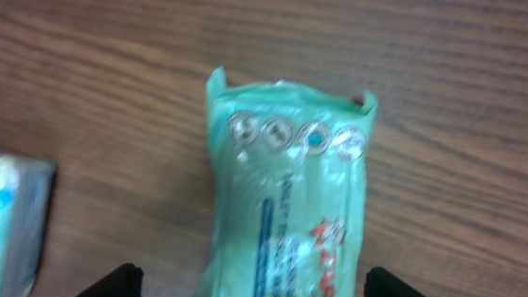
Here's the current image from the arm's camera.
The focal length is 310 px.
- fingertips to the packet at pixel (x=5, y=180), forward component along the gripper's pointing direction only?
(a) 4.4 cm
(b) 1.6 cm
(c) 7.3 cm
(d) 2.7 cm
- a
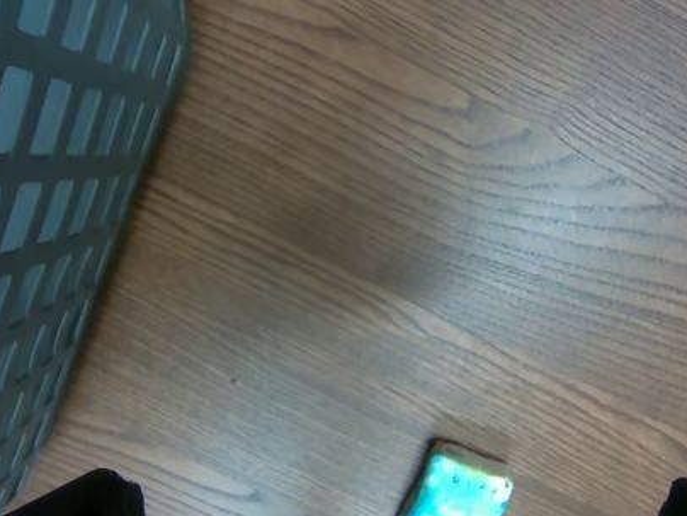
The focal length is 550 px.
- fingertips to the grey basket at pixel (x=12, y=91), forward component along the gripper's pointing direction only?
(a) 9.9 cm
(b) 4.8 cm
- a
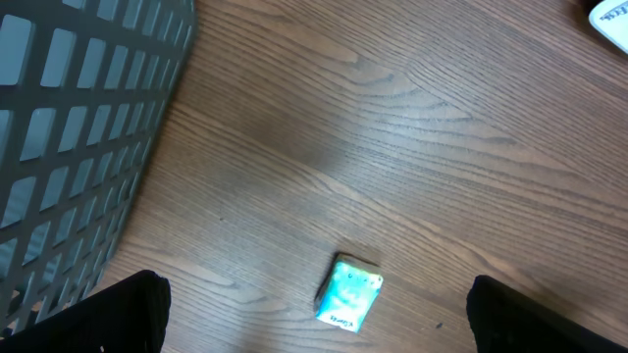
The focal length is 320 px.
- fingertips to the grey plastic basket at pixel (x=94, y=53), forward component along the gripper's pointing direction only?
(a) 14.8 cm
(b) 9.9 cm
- b
